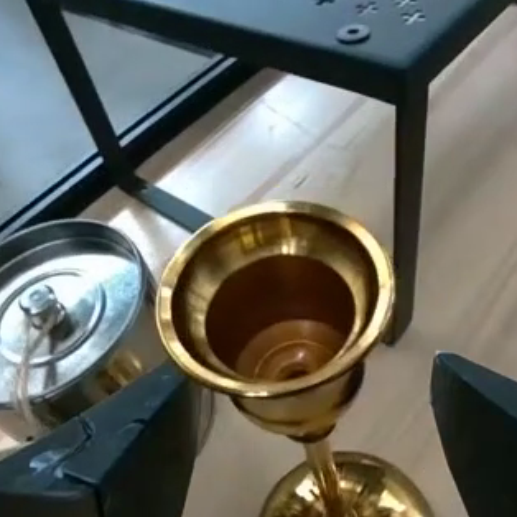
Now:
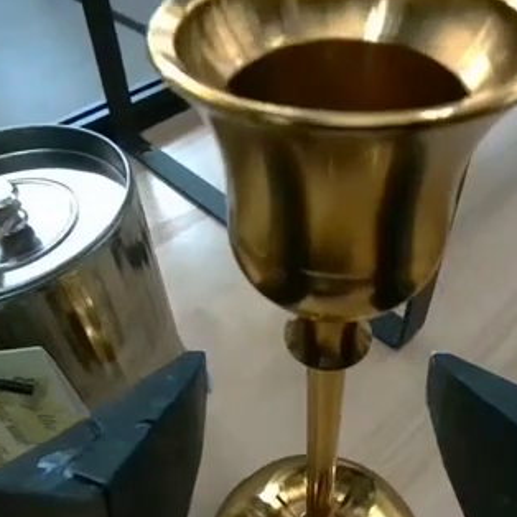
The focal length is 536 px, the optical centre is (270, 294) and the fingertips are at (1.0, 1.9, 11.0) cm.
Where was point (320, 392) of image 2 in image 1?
[314, 455]
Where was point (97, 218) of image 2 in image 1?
[122, 298]
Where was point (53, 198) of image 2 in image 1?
[80, 286]
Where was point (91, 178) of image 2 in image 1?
[107, 261]
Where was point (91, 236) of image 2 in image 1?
[120, 320]
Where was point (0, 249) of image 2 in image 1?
[49, 340]
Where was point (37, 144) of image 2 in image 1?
[53, 237]
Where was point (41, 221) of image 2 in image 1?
[76, 308]
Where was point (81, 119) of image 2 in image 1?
[81, 170]
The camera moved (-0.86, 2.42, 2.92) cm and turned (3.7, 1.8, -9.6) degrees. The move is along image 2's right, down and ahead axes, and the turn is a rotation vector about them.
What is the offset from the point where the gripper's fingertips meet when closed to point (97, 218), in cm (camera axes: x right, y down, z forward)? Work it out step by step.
In image 1: (122, 298)
Lens distortion: small
Without the rotation = (122, 298) rotated by (-3.7, -1.8, 9.6) degrees = (102, 306)
Shift in y = 306 - 218 = 88 px
Pixels from centre = 306 - 294 = 12 px
Depth = (focal length * move down - pixels from centre * move ahead) / shift = (536 * 2.42 - 12 * 2.92) / 88 = (1297.12 - 35.04) / 88 = 1262.08 / 88 = 14.3 cm
Right of the camera = (x - centre x) * depth / focal length = (97 - 270) * 14.3 / 536 = -4.6 cm
Down from the camera = (y - centre y) * depth / focal length = (218 - 294) * 14.3 / 536 = -2.0 cm
From the fingertips = (right, down, depth) - fingertips = (-4.6, -2.0, 14.3) - (1.0, 1.9, 11.0) = (-5.6, -3.9, 3.3) cm
Between the fingers? no
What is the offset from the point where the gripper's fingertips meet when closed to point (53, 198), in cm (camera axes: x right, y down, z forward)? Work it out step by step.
In image 1: (80, 286)
Lens distortion: small
Without the rotation = (80, 286) rotated by (-3.7, -1.8, 9.6) degrees = (62, 287)
Shift in y = 287 - 198 = 89 px
Pixels from centre = 287 - 294 = -7 px
Depth = (focal length * move down - pixels from centre * move ahead) / shift = (536 * 2.42 - (-7) * 2.92) / 89 = (1297.12 - (-20.44)) / 89 = 1317.56 / 89 = 14.8 cm
Right of the camera = (x - centre x) * depth / focal length = (53 - 270) * 14.8 / 536 = -6.0 cm
Down from the camera = (y - centre y) * depth / focal length = (198 - 294) * 14.8 / 536 = -2.7 cm
From the fingertips = (right, down, depth) - fingertips = (-6.0, -2.7, 14.8) - (1.0, 1.9, 11.0) = (-7.0, -4.6, 3.8) cm
Between the fingers? no
